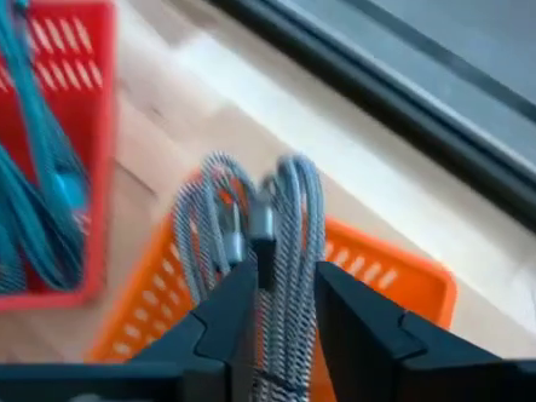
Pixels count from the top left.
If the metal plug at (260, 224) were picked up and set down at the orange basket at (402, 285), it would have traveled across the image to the right.
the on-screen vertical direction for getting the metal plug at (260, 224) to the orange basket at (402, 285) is down
